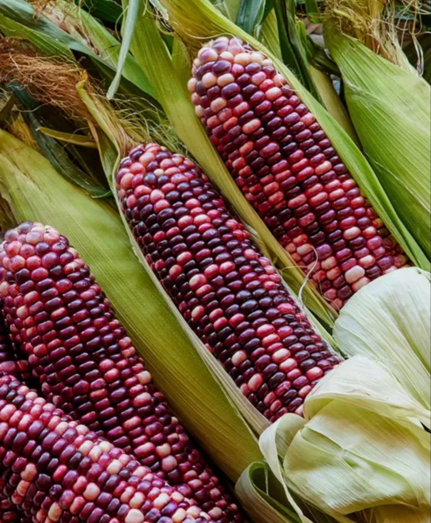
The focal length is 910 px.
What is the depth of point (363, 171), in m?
0.44
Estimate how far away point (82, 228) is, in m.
0.46
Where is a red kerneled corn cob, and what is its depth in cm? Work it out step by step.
Pixel: (221, 280)
Opposite edges: (131, 152), (302, 401)
Apparent size = √((302 - 131)² + (401 - 152)²) = 302 px
Real size ≈ 14.0 cm
Distance = focal length · real size / apparent size = 910 · 14.0 / 302 = 42.2 cm
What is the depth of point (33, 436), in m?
0.39
